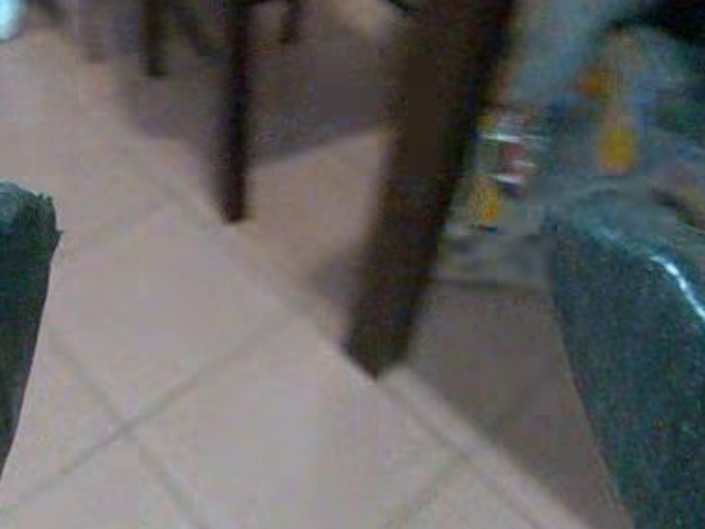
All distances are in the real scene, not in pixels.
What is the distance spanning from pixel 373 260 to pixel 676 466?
28.56 inches

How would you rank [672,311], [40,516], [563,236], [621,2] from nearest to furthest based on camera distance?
1. [672,311]
2. [563,236]
3. [40,516]
4. [621,2]

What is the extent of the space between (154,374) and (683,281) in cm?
85.9

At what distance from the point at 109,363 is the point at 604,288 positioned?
0.863 m

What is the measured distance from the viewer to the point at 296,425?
87.1cm

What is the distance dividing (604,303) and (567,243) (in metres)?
0.010

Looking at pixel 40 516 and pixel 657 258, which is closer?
pixel 657 258

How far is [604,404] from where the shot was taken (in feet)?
0.296

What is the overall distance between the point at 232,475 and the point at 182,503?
0.199 feet

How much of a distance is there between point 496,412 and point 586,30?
48.0 cm

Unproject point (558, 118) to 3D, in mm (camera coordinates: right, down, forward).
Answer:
(249, -179, 947)

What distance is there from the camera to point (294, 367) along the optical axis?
91.5cm

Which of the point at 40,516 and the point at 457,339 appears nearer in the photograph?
the point at 40,516

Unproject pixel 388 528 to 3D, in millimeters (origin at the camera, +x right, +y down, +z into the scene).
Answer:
(34, 272, 819)

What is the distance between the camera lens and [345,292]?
99.2 centimetres

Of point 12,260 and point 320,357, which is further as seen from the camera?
point 320,357

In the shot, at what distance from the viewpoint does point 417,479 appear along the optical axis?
856 millimetres

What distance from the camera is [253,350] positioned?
36.23 inches

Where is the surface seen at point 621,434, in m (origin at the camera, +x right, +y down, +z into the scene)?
(0.029, 0.018, 0.087)

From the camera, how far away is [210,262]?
0.990 metres

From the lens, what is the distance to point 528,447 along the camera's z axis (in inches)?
35.43

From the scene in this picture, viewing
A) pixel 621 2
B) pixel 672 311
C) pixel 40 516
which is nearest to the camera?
pixel 672 311

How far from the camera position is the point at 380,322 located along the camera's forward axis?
84.7 centimetres
